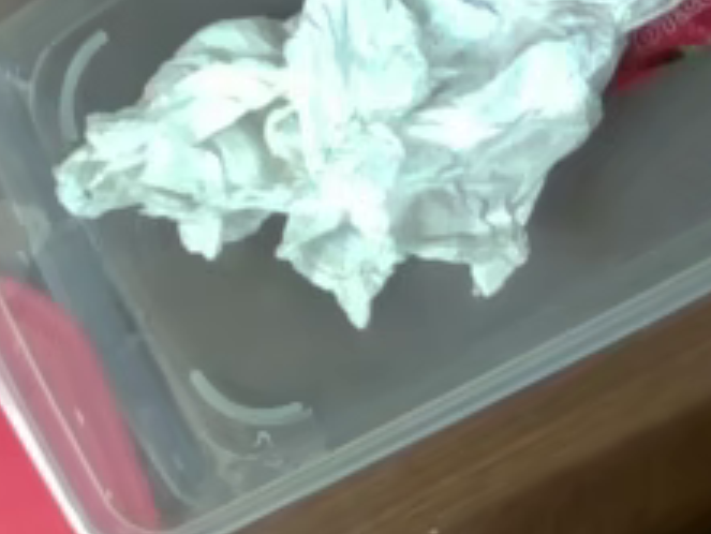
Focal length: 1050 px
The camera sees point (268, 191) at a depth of 317 millimeters.
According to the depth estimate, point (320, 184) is 305 millimeters from the camera.
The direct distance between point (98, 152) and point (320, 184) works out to 69 millimeters.
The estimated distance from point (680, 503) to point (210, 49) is 202 millimeters.
